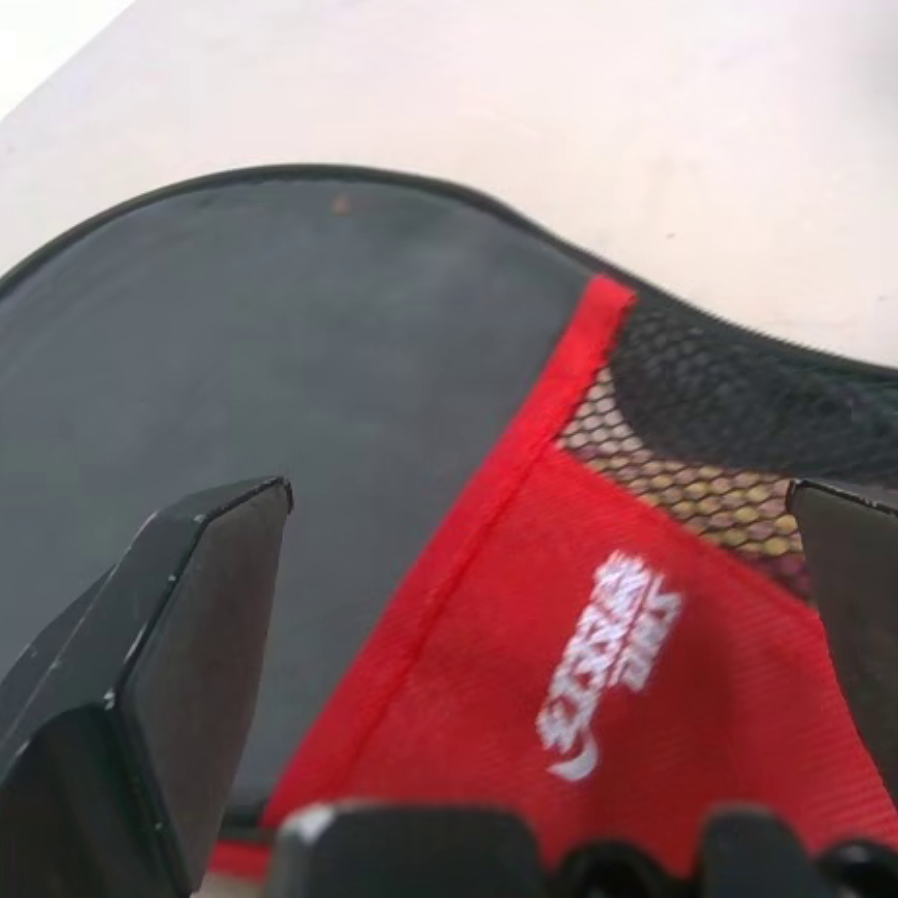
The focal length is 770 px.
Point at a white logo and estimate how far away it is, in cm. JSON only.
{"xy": [612, 662], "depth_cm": 12.4}
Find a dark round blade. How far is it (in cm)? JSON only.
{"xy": [250, 395], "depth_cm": 17.2}
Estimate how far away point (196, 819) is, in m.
0.070
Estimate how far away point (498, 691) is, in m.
0.125
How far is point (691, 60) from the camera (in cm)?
25.3
